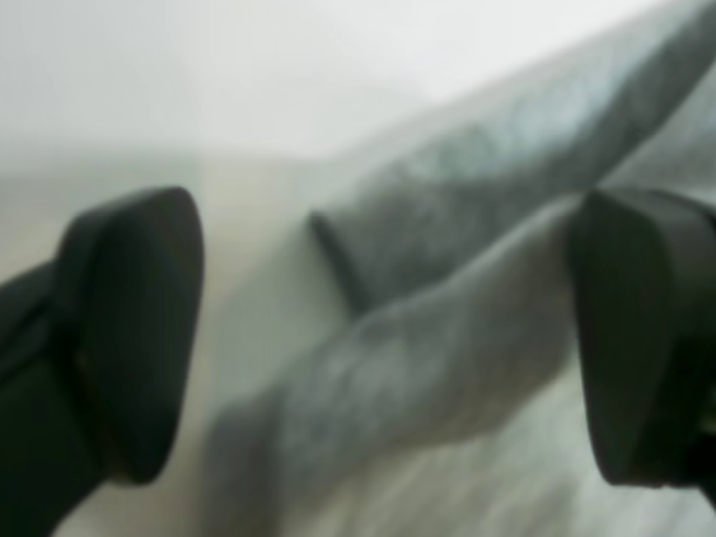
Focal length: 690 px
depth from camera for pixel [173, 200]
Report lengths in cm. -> Around 10.0 cm.
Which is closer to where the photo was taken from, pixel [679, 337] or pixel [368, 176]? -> Pixel [679, 337].
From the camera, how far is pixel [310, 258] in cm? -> Around 12.7 cm.
